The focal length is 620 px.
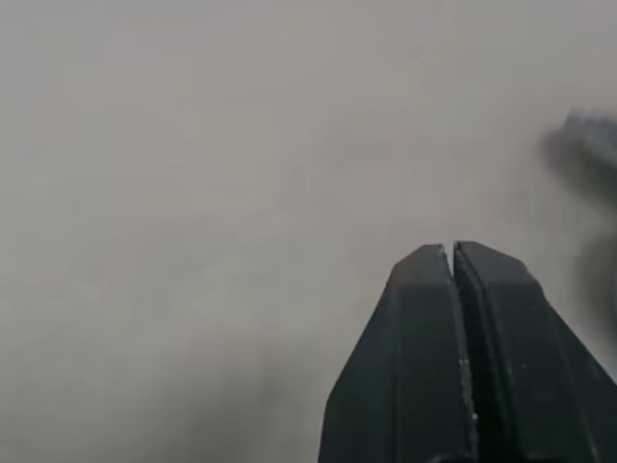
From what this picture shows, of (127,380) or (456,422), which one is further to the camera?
(127,380)

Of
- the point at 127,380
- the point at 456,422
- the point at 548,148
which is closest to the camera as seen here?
the point at 456,422

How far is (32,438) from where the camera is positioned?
12.7 centimetres

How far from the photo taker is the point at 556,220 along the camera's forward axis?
0.199 m

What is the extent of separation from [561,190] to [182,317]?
0.446 feet

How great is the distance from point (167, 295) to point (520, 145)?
14.2 cm

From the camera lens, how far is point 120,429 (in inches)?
5.14

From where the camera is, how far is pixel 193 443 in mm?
130

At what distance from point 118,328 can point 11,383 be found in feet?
0.079

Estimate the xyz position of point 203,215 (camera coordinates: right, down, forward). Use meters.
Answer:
(-0.030, -0.005, 0.183)

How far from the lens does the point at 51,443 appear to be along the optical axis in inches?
4.98

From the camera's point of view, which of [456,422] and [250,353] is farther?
[250,353]

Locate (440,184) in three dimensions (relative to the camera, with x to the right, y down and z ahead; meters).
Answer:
(0.044, -0.016, 0.206)

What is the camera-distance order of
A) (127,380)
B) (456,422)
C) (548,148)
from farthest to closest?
(548,148), (127,380), (456,422)

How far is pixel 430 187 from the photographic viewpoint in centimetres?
20.4

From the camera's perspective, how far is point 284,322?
0.516ft

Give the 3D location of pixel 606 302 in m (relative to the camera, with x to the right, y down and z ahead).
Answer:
(0.088, 0.021, 0.175)

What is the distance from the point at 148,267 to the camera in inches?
6.52

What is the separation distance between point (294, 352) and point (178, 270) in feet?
0.127

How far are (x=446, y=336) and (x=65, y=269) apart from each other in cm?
11.9

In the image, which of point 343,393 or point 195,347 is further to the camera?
point 195,347

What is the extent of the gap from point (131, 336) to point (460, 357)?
0.329 feet

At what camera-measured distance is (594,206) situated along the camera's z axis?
8.12 inches
